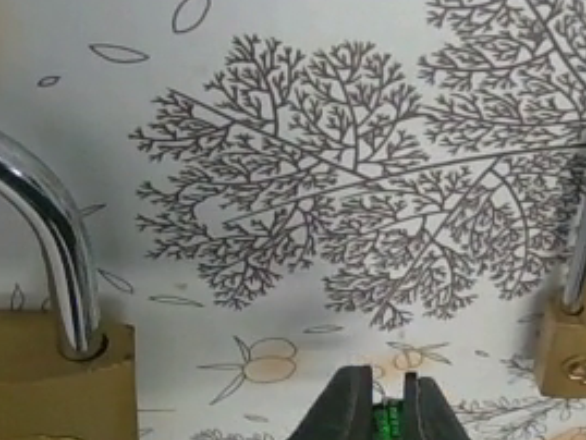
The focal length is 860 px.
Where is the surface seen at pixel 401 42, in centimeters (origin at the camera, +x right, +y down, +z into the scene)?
(1.7, -2.7, 13.1)

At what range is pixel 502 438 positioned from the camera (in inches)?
8.36

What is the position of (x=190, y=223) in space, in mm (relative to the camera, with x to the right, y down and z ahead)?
(-17, 1, 152)

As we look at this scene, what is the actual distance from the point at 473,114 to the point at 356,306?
0.160 feet

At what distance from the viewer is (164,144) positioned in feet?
0.460

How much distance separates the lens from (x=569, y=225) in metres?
0.163

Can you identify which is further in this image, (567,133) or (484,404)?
(484,404)

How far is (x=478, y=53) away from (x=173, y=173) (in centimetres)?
5.3

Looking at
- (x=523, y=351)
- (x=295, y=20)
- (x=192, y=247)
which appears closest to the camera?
(x=295, y=20)

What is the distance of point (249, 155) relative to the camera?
14.3cm

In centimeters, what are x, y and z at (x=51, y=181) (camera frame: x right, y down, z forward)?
(-3.5, -0.5, 13.3)

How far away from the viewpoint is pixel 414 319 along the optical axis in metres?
0.176

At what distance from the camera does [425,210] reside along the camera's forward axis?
155 mm

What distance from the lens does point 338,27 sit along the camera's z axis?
0.129 m

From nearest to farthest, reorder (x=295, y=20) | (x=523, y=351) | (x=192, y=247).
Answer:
(x=295, y=20) < (x=192, y=247) < (x=523, y=351)

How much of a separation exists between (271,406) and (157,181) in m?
0.069

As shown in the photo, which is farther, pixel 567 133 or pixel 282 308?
pixel 282 308

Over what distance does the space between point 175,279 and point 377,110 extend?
50 mm

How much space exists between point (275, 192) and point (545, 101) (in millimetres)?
48

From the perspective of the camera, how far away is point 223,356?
177 mm

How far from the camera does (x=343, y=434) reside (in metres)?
0.110

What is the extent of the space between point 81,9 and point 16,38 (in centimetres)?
1.0

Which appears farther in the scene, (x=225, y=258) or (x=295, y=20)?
(x=225, y=258)
